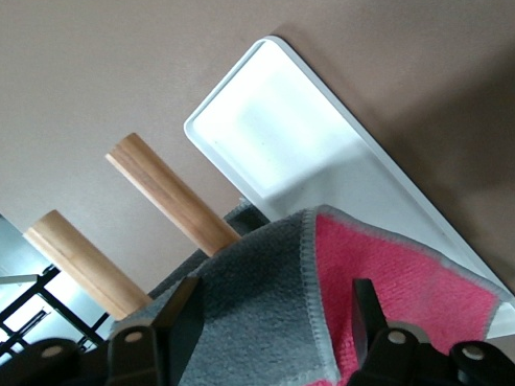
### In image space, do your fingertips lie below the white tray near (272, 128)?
yes

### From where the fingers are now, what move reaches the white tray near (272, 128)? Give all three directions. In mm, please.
left 8, up 64, forward 88

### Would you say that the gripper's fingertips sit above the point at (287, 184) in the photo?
no

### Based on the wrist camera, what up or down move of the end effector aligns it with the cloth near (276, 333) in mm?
down 4

